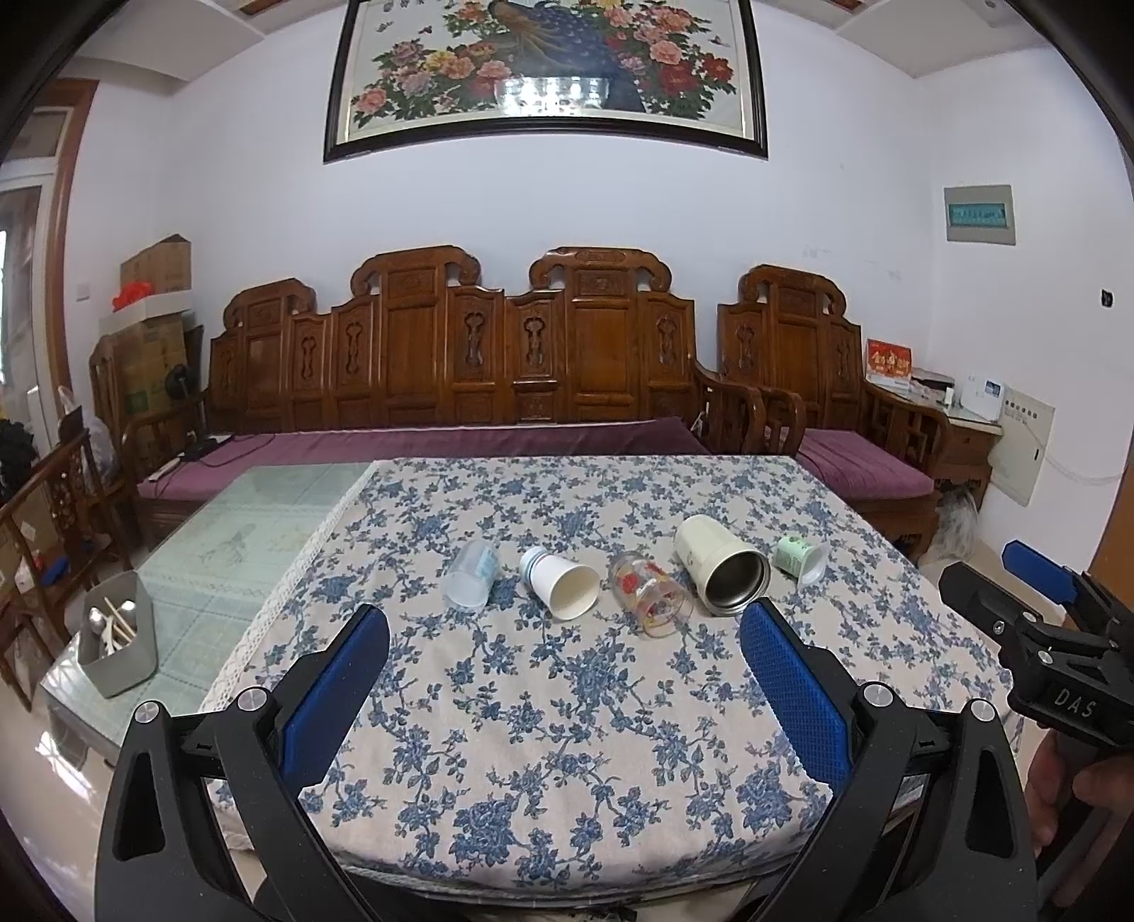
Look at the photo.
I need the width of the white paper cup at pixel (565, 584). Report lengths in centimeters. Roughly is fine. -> About 6 centimeters
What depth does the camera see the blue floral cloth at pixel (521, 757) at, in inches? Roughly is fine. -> About 13 inches
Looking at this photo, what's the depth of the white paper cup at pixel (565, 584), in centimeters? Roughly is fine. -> About 48 centimeters
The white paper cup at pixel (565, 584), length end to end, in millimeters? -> About 97 millimeters
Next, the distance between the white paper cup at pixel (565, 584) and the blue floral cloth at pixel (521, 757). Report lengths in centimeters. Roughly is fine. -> About 20 centimeters
